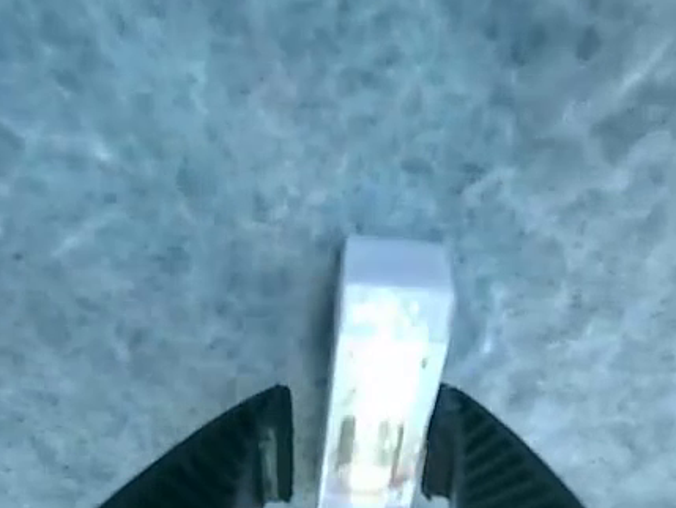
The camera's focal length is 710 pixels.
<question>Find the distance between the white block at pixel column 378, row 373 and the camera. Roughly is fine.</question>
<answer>It's 11 centimetres away.</answer>
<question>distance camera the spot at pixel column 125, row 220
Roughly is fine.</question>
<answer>Approximately 11 centimetres.</answer>
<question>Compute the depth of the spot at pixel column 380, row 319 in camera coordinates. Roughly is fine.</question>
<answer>Roughly 10 centimetres.</answer>
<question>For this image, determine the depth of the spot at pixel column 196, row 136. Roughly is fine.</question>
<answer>10 centimetres, roughly.</answer>
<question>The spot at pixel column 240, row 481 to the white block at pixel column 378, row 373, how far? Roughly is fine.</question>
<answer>About 3 centimetres, straight-line.</answer>
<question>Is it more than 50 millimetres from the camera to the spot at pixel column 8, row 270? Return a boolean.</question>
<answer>true</answer>
